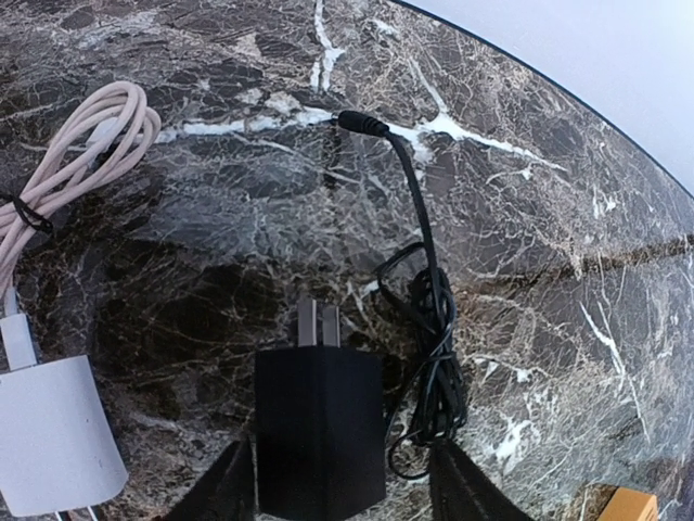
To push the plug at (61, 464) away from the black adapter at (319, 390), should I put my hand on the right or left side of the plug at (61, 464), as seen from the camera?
right
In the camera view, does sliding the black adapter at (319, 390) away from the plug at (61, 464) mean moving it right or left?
right
